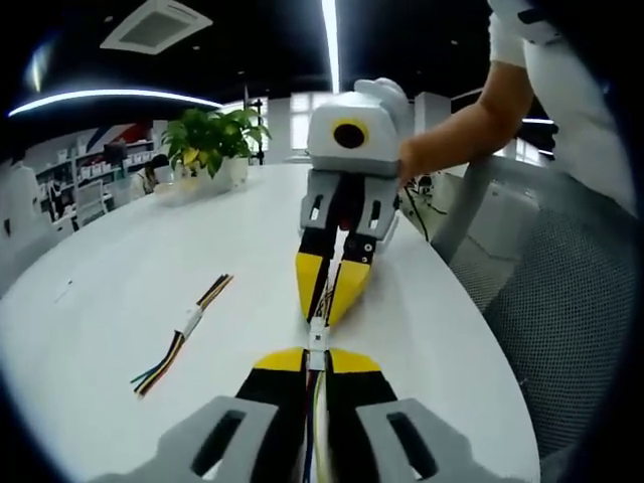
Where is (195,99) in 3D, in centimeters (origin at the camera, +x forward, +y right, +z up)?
(342.1, -292.5, 352.5)

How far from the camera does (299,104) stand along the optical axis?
14.126 ft

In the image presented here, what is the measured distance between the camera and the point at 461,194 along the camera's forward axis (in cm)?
25.9

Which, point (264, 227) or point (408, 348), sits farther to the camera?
point (264, 227)

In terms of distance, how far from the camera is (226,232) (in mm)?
334

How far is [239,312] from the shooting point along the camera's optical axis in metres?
0.17

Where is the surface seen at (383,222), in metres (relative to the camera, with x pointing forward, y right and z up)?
(0.159, 0.050, 0.020)

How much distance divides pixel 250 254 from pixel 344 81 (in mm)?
5011

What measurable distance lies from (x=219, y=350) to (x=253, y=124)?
73.8 cm

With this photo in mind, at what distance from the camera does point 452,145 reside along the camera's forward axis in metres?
0.23

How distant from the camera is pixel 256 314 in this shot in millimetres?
171

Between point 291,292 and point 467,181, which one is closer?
point 291,292

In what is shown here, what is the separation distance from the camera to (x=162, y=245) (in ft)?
0.97

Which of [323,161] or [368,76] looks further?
[368,76]

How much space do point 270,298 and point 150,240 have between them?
309 millimetres

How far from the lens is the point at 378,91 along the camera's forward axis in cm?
13.4

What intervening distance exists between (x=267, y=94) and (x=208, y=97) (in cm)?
147.2
